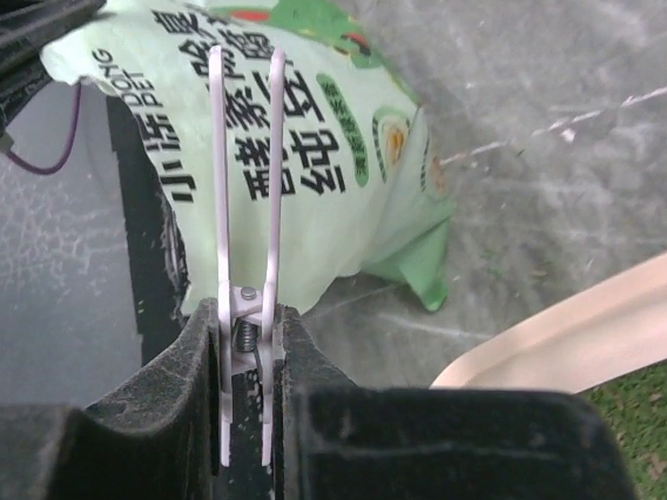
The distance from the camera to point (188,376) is 9 cm.
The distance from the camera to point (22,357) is 51 cm.
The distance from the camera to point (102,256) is 48 cm.
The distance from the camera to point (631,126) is 34 cm.
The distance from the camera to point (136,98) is 17 cm.
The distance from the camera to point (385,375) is 37 cm.
